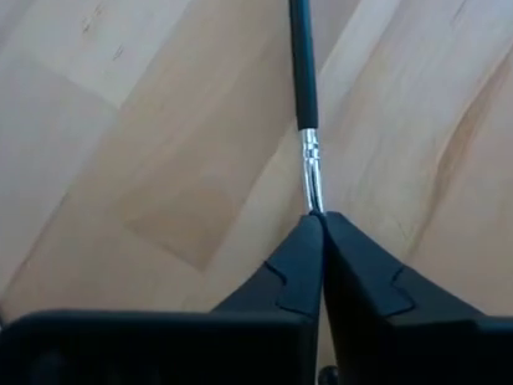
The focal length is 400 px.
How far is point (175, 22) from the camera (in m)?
0.113
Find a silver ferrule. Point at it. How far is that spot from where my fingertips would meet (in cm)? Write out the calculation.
Where the fingertips would meet: pixel (319, 236), depth ≈ 11.0 cm
Silver ferrule: pixel (312, 175), depth ≈ 10.3 cm
Forward = object depth - fingertip depth = 10.3 - 11.0 = -0.7 cm
Right of the fingertips ≈ -0.2 cm
Down from the fingertips ≈ -1.6 cm
Total distance = √(forward² + right² + down²) = √((-0.7)² + (-0.2)² + (-1.6)²) = 1.8 cm
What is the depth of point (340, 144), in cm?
10.4
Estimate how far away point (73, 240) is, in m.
0.104
